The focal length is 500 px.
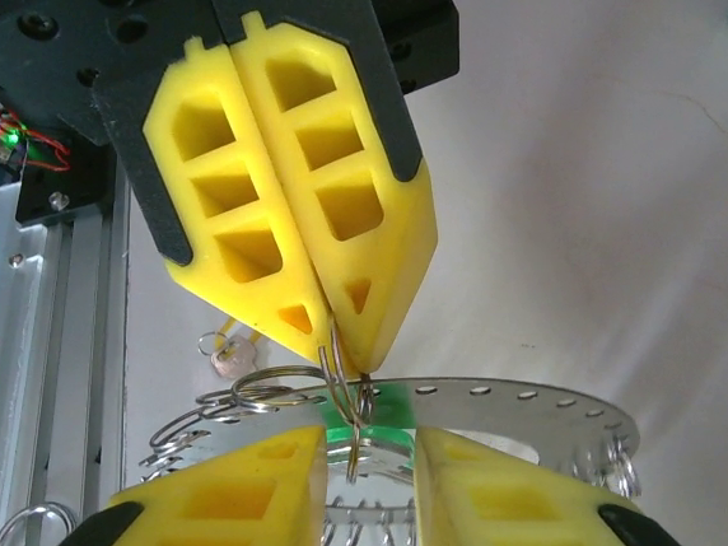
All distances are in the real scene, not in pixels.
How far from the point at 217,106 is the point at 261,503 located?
68 mm

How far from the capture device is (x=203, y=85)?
0.292 ft

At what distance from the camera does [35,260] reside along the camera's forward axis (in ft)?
1.14

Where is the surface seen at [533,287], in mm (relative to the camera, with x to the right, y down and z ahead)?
(99, 8, 290)

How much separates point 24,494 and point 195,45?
0.918 ft

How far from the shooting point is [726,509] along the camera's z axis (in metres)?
0.22

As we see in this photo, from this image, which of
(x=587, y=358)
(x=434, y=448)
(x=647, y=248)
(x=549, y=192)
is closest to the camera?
(x=434, y=448)

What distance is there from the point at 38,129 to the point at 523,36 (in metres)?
0.39

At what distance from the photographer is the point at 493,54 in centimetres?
40.2

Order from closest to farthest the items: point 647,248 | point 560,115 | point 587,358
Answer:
point 587,358
point 647,248
point 560,115

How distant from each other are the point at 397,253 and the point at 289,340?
0.084ft

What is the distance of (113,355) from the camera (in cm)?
30.4

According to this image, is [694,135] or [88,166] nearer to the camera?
[694,135]

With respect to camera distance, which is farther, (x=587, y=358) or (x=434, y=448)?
(x=587, y=358)

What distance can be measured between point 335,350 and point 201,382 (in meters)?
0.22

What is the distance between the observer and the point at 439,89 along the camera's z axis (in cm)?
39.0

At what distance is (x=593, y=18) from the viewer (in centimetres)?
41.0

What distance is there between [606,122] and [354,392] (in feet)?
1.09

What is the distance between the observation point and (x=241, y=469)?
2.88 inches

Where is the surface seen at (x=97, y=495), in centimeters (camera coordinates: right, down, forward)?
(-14.0, 11.7, 26.1)

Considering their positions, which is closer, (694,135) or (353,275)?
(353,275)

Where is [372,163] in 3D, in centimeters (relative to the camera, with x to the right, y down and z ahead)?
(0.1, -1.9, 8.8)

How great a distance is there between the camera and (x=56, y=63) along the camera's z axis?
0.10 metres
